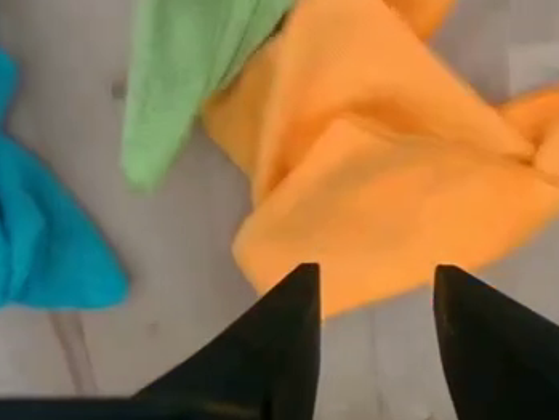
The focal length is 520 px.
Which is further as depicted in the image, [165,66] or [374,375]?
[374,375]

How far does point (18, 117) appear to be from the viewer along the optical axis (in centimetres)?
31.6

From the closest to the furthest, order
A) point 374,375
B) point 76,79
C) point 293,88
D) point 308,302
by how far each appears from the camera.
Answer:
1. point 308,302
2. point 293,88
3. point 76,79
4. point 374,375

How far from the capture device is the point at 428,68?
0.270 meters

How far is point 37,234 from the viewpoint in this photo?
0.312 metres

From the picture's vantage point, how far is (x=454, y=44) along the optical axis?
11.63 inches

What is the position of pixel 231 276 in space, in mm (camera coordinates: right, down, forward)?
(-30, 43, 342)

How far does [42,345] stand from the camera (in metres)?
0.359

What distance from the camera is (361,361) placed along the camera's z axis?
0.357m

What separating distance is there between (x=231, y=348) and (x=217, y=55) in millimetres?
228

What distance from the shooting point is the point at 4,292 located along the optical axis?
1.037 ft

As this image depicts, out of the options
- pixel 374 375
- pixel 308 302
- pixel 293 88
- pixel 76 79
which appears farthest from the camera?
pixel 374 375

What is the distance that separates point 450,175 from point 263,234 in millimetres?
112

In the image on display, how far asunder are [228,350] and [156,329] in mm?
300

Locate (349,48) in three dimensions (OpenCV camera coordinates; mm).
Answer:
(36, -82, 262)

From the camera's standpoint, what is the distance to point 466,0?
0.288 metres

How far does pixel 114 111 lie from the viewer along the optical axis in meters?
0.314

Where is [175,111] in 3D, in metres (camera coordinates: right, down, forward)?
(-0.054, -0.052, 0.281)

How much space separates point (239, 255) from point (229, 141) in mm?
67

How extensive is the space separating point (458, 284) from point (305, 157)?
0.192 m

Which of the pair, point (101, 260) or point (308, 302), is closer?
point (308, 302)

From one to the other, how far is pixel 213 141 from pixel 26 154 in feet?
0.348
